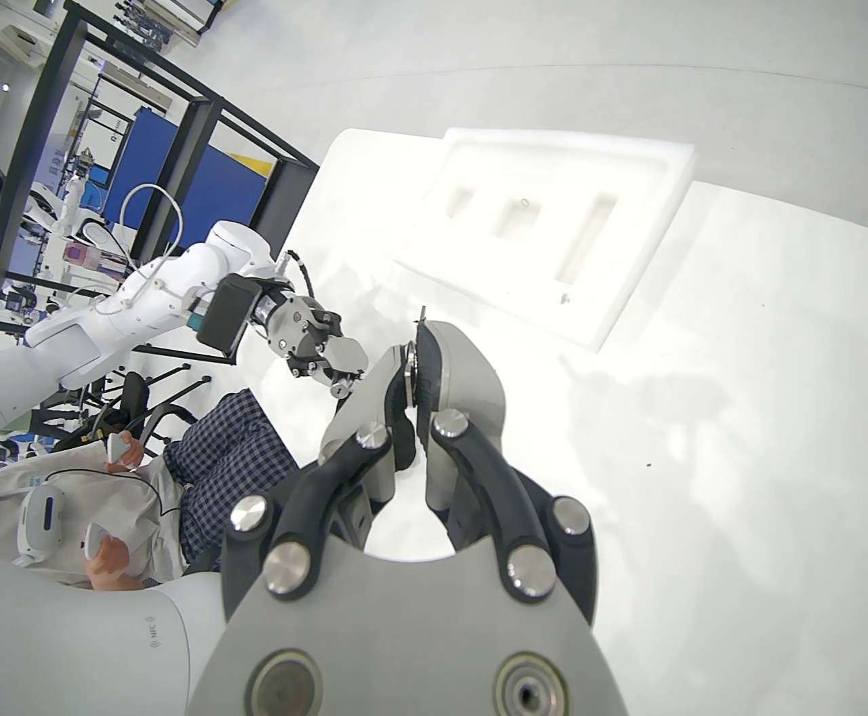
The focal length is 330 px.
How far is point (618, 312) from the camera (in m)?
0.303
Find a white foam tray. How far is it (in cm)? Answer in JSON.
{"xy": [550, 227], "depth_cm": 35.0}
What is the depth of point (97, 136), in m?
3.627
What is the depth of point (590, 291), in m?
0.311
